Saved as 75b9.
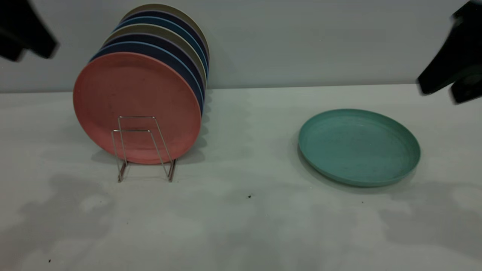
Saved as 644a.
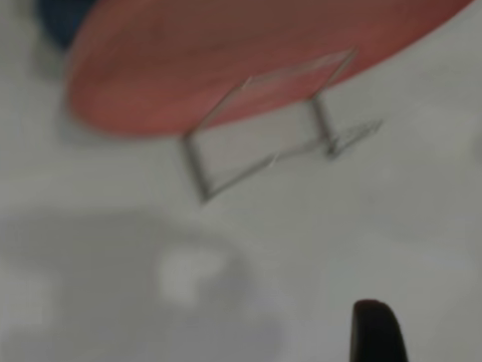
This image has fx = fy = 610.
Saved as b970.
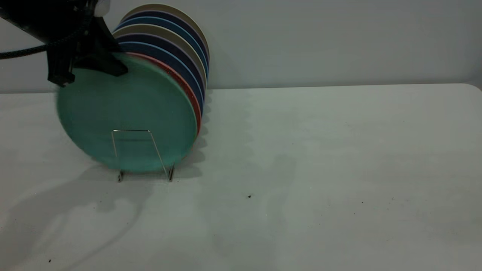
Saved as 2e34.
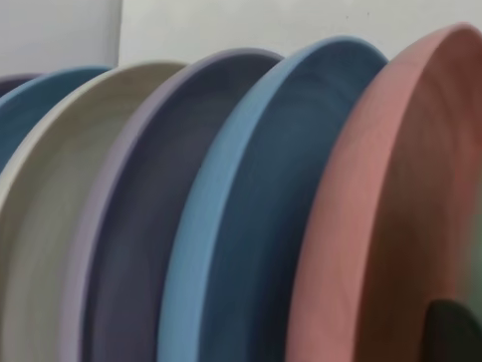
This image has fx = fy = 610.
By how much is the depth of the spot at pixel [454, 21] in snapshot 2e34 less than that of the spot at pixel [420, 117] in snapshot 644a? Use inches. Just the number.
2.8
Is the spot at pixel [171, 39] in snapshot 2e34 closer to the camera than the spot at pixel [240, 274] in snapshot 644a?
No
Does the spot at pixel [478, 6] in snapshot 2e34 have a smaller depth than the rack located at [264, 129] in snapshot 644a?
Yes
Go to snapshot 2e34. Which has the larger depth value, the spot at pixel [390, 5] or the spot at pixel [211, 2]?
spot at pixel [211, 2]
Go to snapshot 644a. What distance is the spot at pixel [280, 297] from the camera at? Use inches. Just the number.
14.6
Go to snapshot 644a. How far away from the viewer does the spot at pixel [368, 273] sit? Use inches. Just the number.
15.1
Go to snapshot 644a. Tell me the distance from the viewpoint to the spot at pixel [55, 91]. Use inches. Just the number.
14.2
